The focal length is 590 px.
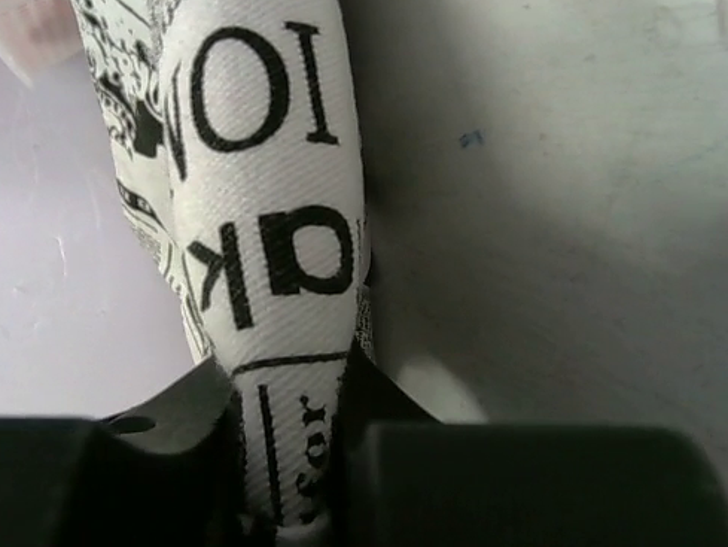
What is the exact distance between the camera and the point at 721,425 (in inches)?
3.07

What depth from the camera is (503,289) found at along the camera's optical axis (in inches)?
4.40

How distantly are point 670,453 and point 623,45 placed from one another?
5.4 centimetres

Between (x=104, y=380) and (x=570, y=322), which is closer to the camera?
(x=570, y=322)

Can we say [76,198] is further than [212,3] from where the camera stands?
Yes

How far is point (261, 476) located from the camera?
84 mm

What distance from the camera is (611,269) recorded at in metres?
0.085

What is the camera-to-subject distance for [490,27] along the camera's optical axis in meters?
0.089

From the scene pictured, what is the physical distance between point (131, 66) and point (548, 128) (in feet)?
0.397

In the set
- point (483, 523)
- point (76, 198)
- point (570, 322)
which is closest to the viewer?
point (483, 523)

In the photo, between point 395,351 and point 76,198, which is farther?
point 76,198

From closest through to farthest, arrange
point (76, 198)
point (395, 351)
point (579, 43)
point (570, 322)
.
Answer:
point (579, 43) < point (570, 322) < point (395, 351) < point (76, 198)

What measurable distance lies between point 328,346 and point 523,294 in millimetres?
41

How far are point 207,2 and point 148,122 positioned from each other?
0.106 m

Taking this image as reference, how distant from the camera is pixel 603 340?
0.092 meters

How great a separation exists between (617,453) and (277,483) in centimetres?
6.1

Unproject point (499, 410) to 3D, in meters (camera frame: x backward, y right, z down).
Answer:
(-0.128, 0.029, 0.029)

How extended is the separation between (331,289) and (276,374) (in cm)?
1.4

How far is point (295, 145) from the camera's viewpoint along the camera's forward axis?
0.079 meters

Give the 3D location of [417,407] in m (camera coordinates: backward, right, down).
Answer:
(-0.085, 0.008, 0.019)

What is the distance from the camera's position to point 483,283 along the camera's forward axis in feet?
0.385

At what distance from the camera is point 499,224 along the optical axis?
10.6 cm

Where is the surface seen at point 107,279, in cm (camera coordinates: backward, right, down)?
(-77.3, -35.0, 0.8)
